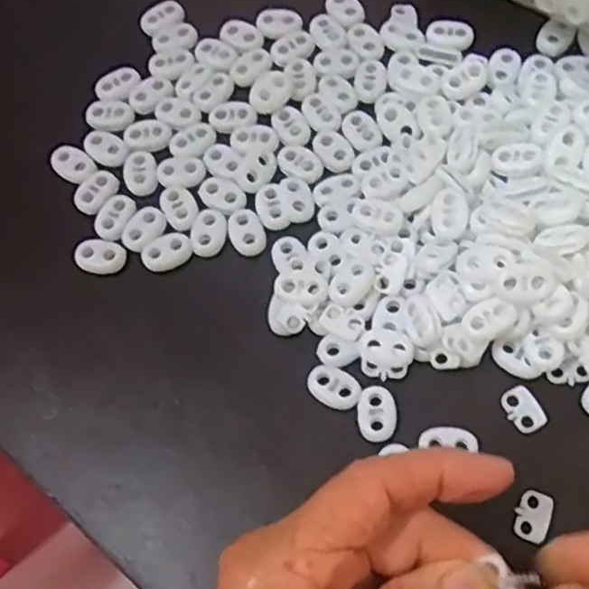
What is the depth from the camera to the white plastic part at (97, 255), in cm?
30.7
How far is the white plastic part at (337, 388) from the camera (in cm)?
28.0
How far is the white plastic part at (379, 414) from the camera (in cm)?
27.4
